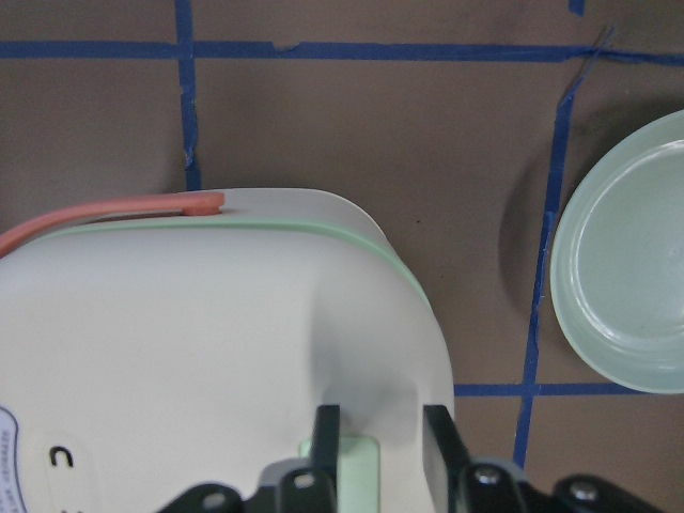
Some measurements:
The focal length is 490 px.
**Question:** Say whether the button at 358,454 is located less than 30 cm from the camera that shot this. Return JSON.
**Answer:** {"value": true}

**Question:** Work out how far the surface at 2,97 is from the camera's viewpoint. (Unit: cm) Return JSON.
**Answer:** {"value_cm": 32.6}

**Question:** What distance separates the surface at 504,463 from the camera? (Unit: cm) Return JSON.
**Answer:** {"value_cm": 12.0}

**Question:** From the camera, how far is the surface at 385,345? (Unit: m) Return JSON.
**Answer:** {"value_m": 0.166}

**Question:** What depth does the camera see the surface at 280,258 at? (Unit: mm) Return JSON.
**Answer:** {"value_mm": 165}

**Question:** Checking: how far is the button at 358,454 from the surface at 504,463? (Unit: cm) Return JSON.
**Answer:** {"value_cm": 6.2}

